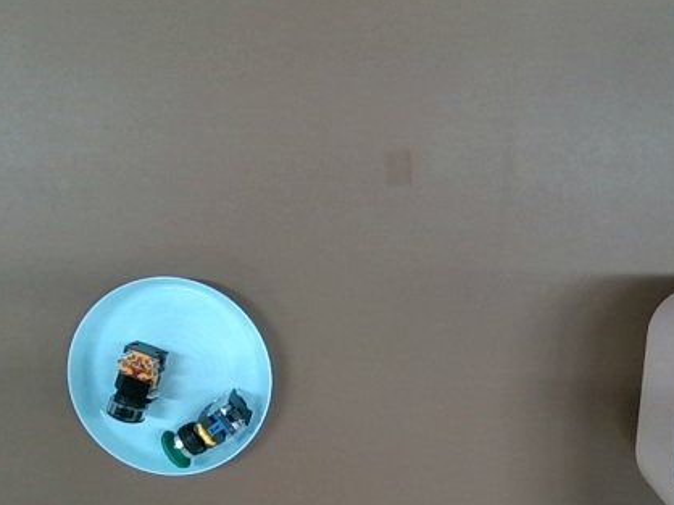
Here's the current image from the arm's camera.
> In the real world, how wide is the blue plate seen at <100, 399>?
185 mm.
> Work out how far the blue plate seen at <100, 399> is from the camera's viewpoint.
581 mm.
